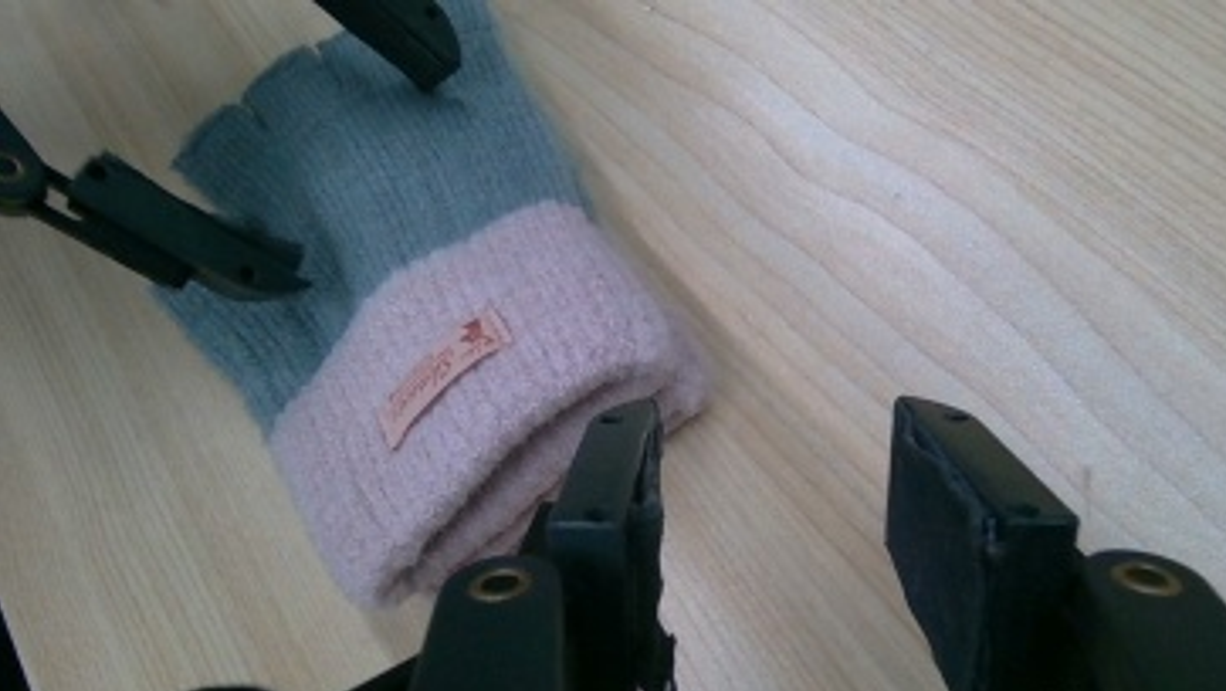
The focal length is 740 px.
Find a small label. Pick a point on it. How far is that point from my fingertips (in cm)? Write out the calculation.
Where the fingertips would meet: pixel (771, 462), depth ≈ 11.2 cm
Small label: pixel (482, 333), depth ≈ 13.9 cm
Ahead = object depth - fingertip depth = 13.9 - 11.2 = 2.7 cm
Right of the fingertips ≈ -5.2 cm
Down from the fingertips ≈ -2.2 cm
Distance = sqrt(ahead^2 + right^2 + down^2) = sqrt(2.7^2 + (-5.2)^2 + (-2.2)^2) = 6.3 cm
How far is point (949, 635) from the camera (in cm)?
8.2
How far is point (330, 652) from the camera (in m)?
0.166
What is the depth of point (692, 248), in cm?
17.9
